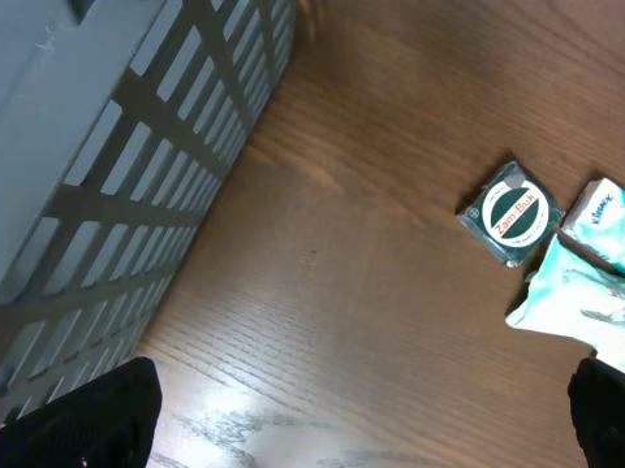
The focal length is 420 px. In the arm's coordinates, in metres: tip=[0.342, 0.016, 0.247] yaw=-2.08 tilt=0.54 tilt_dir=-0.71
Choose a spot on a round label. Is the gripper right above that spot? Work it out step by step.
Round label: at (516, 207)
Spot straight below the gripper: (322, 296)
Gap right in the picture: about 0.154 m
Gap up in the picture: about 0.073 m
Picture right, in the arm's axes = (cos(yaw), sin(yaw)) = (cos(-2.08), sin(-2.08)) = (-0.487, -0.873)
Picture up, in the arm's axes = (-sin(yaw), cos(yaw)) = (0.873, -0.487)
Move = gap right * picture right + gap up * picture up = 0.154 * (-0.487, -0.873) + 0.073 * (0.873, -0.487) = (-0.011, -0.170) m
Goal = tip + move = (0.342, 0.016) + (-0.011, -0.170) = (0.331, -0.154) m
Length of the move = sqrt((-0.011)^2 + (-0.170)^2) = 0.170 m
Lined up (within 0.02 m)? 0.170 >= 0.02, so no
